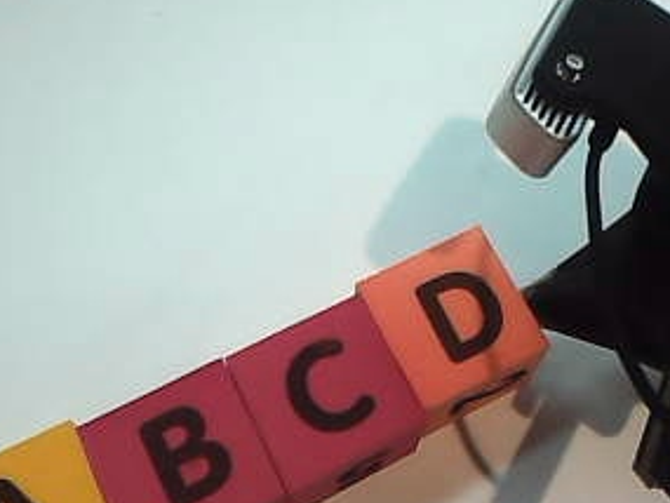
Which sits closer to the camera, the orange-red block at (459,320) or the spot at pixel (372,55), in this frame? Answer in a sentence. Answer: Of the orange-red block at (459,320) and the spot at pixel (372,55), the lower depth value goes to the orange-red block at (459,320).
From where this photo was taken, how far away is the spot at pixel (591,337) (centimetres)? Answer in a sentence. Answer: The estimated depth of the spot at pixel (591,337) from the camera is 36.2 cm.
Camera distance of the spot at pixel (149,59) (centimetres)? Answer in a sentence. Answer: The estimated depth of the spot at pixel (149,59) from the camera is 46.3 cm.
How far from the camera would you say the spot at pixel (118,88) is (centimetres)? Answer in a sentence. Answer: The spot at pixel (118,88) lies at roughly 45.8 cm from the camera.
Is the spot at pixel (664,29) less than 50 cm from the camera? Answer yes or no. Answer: yes
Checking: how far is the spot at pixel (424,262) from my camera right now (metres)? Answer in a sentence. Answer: The range from the camera to the spot at pixel (424,262) is 0.373 m.
